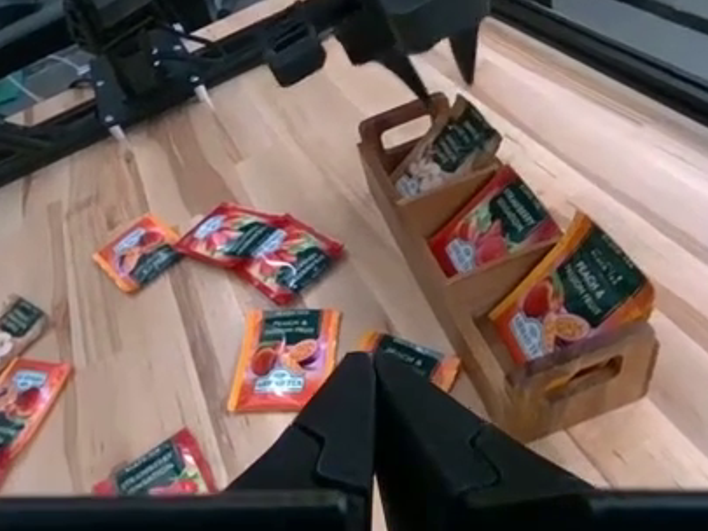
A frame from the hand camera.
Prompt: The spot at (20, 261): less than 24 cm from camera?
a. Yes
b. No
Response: b

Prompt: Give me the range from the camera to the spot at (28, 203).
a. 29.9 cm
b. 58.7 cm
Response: b

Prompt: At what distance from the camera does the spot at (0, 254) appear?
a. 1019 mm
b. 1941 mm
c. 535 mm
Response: c

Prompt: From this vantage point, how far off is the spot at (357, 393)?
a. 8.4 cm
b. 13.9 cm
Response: a

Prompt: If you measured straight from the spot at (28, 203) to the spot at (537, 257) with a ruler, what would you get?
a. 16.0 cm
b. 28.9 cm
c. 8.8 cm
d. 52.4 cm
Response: d

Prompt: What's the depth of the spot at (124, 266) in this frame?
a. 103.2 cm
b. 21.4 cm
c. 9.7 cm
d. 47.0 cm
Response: d

